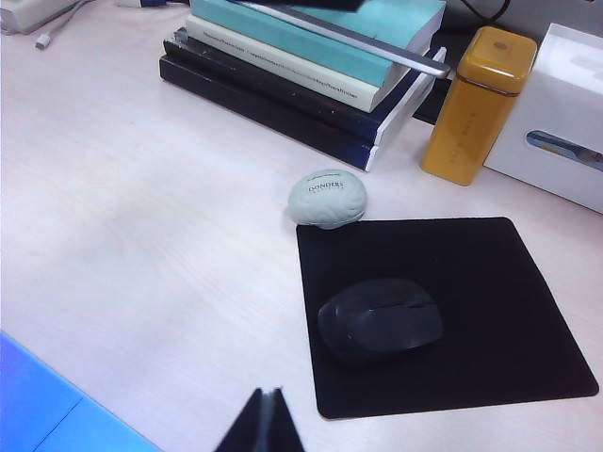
- how much distance between gripper fingers and the white box at (560, 101)
- 42.7 cm.
- How much do the fingers need to go left or right to get in line with the black mouse at (378, 319)?
- Right 5.8 cm.
- how far in front of the tool tip is the black mouse at (378, 319), along the approach
- 17.4 cm.
